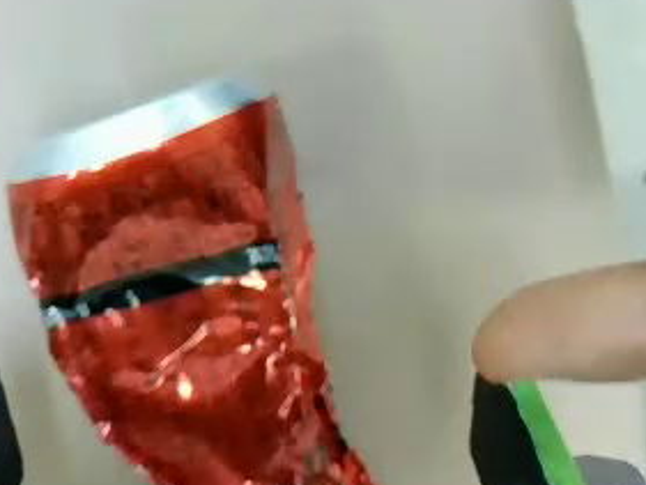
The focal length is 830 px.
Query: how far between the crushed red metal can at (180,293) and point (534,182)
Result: 10.0 cm
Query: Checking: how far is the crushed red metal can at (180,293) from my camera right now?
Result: 13.5 cm
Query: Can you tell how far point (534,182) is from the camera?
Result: 19.9 cm
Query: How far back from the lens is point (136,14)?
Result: 17.0 cm
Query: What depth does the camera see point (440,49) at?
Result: 18.8 cm
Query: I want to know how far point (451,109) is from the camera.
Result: 19.1 cm
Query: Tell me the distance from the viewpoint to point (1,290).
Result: 17.0 cm
